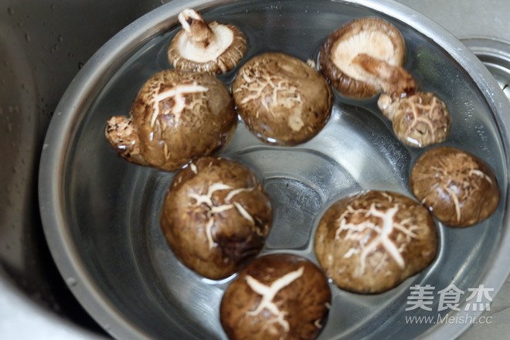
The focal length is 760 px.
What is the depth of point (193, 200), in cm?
33.2
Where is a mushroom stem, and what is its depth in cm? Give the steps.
Position in the image: (386, 76)
Edges: (354, 57), (414, 92)
Size in pixels = sqrt((414 - 354)^2 + (92 - 57)^2) = 69 px
True size: about 3.4 cm
Depth = focal length * true size / size in pixels = 760 * 3.4 / 69 = 37.4 cm
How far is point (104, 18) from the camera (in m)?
0.41
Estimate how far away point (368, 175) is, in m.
0.39
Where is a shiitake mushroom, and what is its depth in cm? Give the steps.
Position in the image: (175, 120)
Edges: (111, 144), (232, 99)
Size in pixels = sqrt((232 - 111)^2 + (144 - 99)^2) = 129 px
True size: about 5.9 cm
Depth = focal length * true size / size in pixels = 760 * 5.9 / 129 = 34.8 cm
